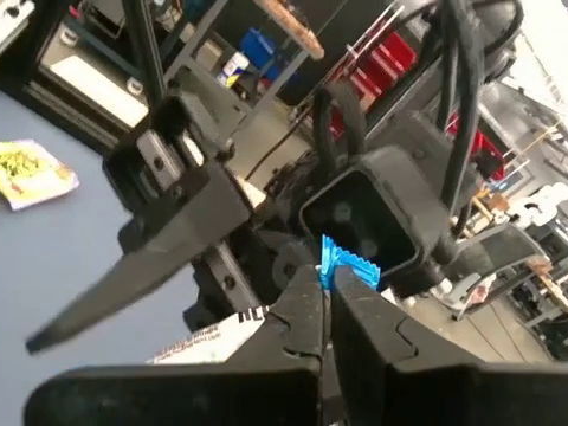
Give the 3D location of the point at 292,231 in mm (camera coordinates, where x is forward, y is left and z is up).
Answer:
(171, -4, -8)

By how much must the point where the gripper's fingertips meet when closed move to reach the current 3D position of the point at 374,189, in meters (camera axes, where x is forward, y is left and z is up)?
(0.040, -0.023, 0.028)

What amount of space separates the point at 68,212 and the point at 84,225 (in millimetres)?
19

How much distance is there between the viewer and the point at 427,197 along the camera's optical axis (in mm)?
166

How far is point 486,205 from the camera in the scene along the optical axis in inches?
146.46

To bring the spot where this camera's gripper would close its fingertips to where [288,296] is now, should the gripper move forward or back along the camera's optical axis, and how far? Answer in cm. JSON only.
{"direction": "back", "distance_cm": 2.7}

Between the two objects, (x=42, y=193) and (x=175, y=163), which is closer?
(x=175, y=163)

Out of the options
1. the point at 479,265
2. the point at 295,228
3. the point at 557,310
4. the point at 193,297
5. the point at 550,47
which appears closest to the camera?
the point at 295,228

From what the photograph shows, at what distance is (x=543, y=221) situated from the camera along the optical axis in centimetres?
320.7

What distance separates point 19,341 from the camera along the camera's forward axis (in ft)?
0.871

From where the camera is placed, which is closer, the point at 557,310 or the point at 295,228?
the point at 295,228

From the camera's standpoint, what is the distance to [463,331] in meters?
3.637

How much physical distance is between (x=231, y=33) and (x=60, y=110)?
2658mm

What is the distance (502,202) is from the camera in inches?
143.32

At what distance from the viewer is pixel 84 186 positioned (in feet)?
1.327

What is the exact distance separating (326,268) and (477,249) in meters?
2.421

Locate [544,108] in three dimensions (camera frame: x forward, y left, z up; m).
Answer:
(4.474, -3.105, 1.247)

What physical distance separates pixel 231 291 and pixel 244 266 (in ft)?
0.039

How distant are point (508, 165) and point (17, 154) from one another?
514.4 cm

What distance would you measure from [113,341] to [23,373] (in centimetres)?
6.8

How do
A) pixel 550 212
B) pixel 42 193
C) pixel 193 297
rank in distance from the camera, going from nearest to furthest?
1. pixel 42 193
2. pixel 193 297
3. pixel 550 212

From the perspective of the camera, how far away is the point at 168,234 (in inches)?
5.14

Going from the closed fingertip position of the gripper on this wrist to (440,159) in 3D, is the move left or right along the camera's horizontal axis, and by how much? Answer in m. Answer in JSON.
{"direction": "right", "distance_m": 0.074}

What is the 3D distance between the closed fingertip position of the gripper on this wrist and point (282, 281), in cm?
5.3

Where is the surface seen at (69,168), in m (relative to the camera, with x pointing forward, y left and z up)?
(0.399, 0.224, 0.046)

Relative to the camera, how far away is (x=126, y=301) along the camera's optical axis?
0.104 m

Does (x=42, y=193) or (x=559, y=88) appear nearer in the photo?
(x=42, y=193)
